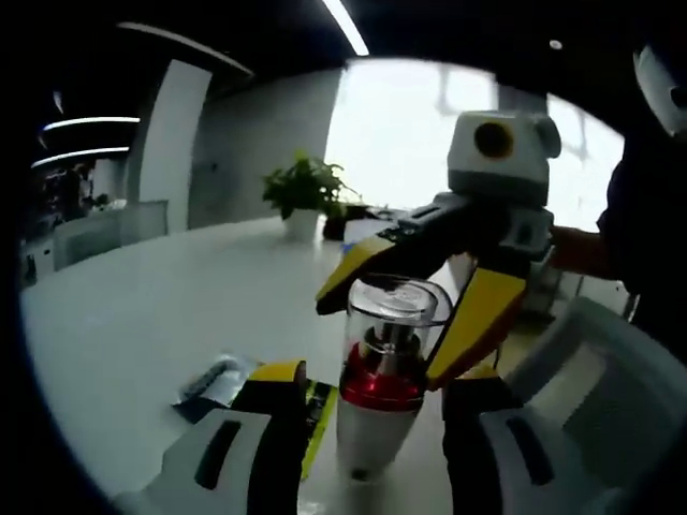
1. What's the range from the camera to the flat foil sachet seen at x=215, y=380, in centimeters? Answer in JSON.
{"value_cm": 18.7}
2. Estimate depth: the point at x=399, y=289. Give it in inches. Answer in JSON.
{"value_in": 3.7}
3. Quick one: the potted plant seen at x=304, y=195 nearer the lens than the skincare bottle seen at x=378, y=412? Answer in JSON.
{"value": false}
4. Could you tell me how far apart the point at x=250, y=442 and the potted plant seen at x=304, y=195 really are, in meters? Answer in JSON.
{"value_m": 0.847}
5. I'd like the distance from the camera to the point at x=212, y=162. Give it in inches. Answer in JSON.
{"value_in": 88.9}
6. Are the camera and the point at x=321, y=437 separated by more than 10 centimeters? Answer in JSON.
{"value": true}
